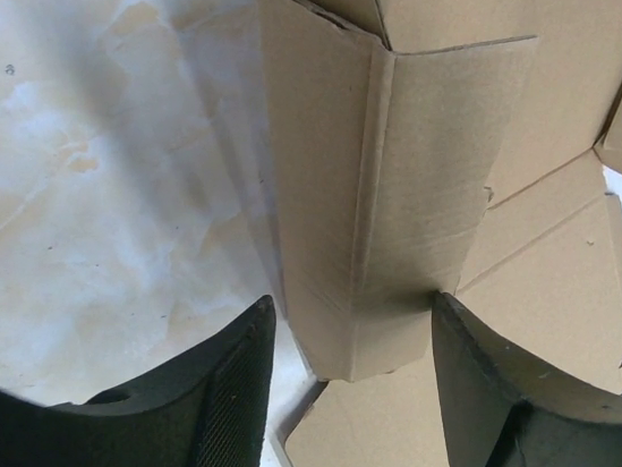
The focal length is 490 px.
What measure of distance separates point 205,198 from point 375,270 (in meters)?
0.07

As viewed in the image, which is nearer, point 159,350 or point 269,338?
point 269,338

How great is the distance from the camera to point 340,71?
0.09 metres

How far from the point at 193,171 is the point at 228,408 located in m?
0.10

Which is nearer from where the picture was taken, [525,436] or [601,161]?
[525,436]

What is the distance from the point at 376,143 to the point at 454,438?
2.62 inches

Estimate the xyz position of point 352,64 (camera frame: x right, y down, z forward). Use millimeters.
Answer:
(8, -31, 89)

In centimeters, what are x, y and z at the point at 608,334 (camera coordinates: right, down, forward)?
(19.1, 6.5, 29.5)

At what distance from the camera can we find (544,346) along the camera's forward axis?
268 mm

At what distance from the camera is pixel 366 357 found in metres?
0.15

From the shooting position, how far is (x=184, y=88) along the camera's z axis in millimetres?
159

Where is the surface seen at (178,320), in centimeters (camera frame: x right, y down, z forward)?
(-4.5, 3.0, 17.2)

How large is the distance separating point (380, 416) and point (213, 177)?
12.9 cm

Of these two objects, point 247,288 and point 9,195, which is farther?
point 247,288

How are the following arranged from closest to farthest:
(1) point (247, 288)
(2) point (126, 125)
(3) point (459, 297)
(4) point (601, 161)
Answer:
(2) point (126, 125) → (1) point (247, 288) → (3) point (459, 297) → (4) point (601, 161)

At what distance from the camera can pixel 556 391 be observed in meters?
0.07

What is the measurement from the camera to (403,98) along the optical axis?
90 millimetres

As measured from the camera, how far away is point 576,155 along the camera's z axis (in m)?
0.25

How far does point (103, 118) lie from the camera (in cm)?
15.0

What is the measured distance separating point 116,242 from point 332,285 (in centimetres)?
7.1

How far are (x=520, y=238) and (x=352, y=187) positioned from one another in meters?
0.17

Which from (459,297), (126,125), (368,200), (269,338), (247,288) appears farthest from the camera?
(459,297)

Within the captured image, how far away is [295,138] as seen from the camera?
11.6 centimetres
